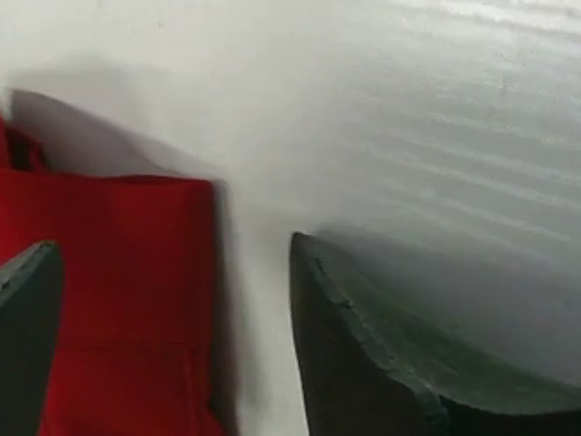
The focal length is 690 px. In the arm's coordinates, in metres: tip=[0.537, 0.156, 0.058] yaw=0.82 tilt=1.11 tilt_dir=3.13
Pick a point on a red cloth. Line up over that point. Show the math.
Red cloth: pixel (108, 265)
Where the gripper would land: (255, 235)
Offset right in the image: about -0.036 m
Offset up in the image: about -0.013 m
Image right, in the arm's axes = (cos(yaw), sin(yaw)) = (cos(0.82), sin(0.82)) = (0.682, 0.731)
Image up, in the arm's axes = (-sin(yaw), cos(yaw)) = (-0.731, 0.682)
Move = offset right * image right + offset up * image up = -0.036 * (0.682, 0.731) + (-0.013) * (-0.731, 0.682) = (-0.015, -0.035) m
New position = tip + move = (0.537, 0.156) + (-0.015, -0.035) = (0.522, 0.121) m
Distance to move = sqrt((-0.015)^2 + (-0.035)^2) = 0.038 m
Lined up before moving (within 0.02 m)? 0.038 >= 0.02, so no
